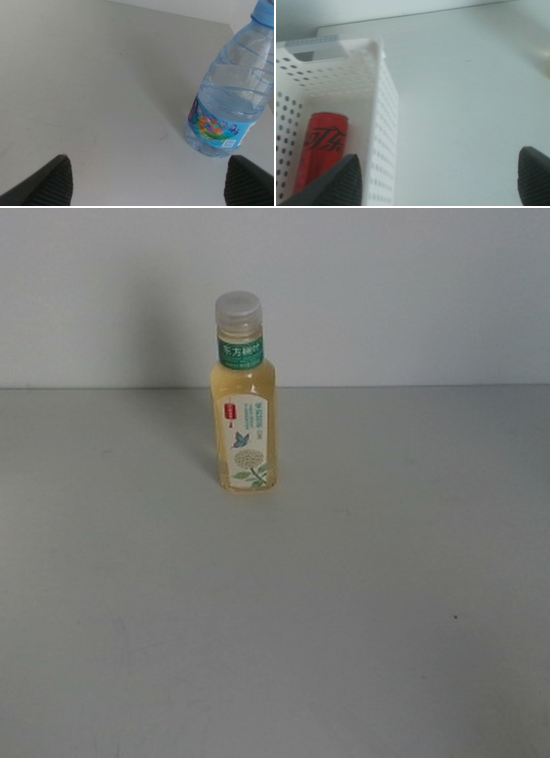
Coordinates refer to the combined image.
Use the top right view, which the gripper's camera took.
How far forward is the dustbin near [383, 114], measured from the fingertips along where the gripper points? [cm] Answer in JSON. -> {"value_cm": 18.6}
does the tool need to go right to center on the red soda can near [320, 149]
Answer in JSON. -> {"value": false}
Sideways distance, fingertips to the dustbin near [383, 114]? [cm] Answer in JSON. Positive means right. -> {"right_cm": -6.7}
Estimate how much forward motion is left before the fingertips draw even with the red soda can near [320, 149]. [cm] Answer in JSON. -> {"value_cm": 20.4}
